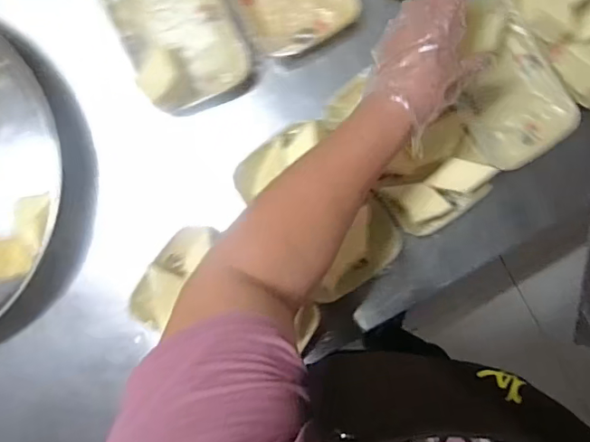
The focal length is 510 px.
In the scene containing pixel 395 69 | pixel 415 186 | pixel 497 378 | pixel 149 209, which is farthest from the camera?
pixel 149 209

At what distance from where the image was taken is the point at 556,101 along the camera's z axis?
53.9cm

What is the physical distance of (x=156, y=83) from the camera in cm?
56.0

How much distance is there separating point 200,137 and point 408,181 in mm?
297

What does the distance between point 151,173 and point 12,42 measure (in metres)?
0.20

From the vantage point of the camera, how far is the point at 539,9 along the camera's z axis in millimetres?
532

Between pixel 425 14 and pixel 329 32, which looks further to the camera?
pixel 329 32

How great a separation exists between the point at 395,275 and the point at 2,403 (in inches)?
18.79

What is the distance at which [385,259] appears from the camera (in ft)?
1.87

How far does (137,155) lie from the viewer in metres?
0.69

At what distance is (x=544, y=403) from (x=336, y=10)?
0.45m

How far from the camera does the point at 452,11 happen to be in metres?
0.43

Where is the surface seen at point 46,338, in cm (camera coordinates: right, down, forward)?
(-27.1, 13.0, 62.2)

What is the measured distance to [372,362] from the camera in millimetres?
410

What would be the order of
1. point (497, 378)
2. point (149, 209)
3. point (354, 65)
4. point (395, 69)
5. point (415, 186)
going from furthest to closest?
point (149, 209)
point (354, 65)
point (415, 186)
point (395, 69)
point (497, 378)

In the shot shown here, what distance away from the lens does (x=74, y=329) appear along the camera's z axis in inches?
24.70

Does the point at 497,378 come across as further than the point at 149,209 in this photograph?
No

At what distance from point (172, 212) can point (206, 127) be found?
0.12m

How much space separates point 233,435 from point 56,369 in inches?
18.25

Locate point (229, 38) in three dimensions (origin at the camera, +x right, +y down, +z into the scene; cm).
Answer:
(-6.6, -19.7, 55.6)

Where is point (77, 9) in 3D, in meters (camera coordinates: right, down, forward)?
(-0.254, -0.255, 0.647)

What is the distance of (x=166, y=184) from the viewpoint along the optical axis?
686mm

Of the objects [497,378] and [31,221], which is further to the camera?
[31,221]
